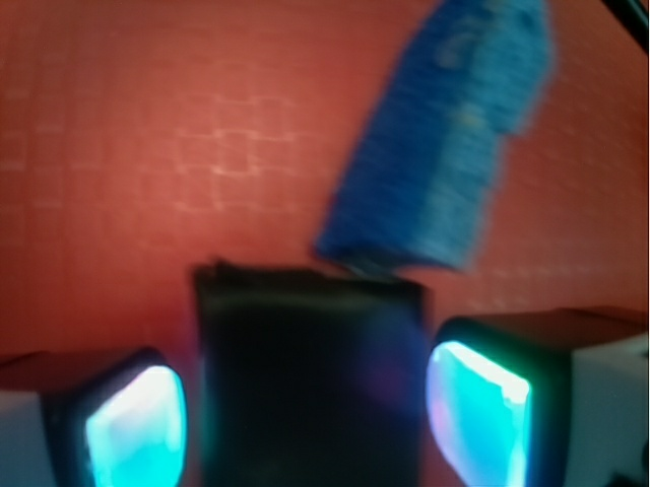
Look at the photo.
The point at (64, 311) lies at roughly 7.3 cm from the camera.
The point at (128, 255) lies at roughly 7.6 cm from the camera.
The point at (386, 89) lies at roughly 8.6 cm from the camera.
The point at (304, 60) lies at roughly 8.2 cm from the camera.
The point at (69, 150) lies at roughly 7.3 cm from the camera.
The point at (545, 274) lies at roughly 9.5 cm from the camera.
